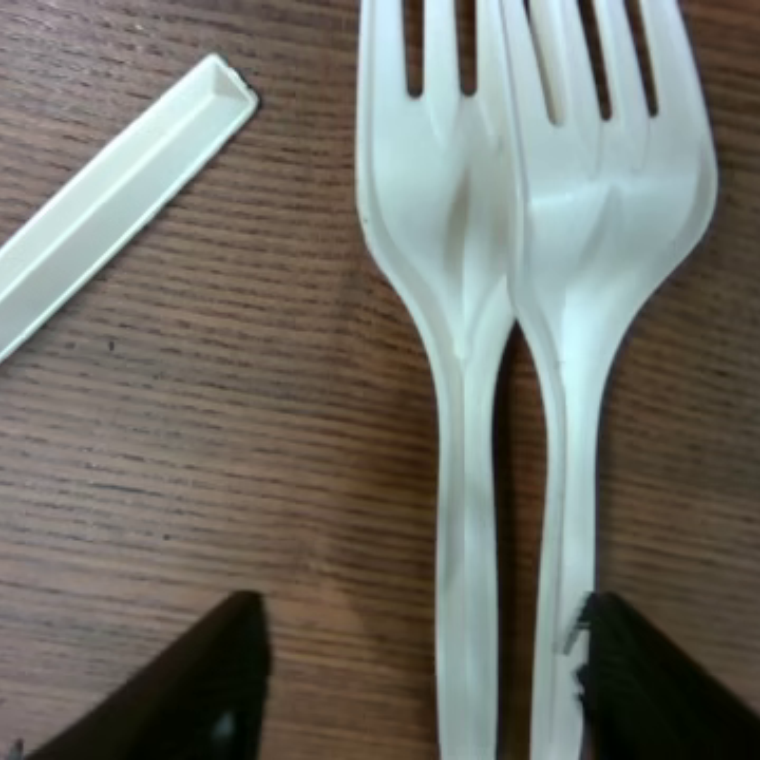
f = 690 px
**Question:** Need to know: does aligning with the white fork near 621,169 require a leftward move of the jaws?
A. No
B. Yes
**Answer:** A.

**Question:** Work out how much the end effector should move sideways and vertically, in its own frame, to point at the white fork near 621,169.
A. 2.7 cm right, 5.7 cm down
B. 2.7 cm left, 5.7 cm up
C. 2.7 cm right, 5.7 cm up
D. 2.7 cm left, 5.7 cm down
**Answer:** C.

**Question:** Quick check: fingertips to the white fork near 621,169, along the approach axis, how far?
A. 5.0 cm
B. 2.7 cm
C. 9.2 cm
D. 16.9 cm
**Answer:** B.

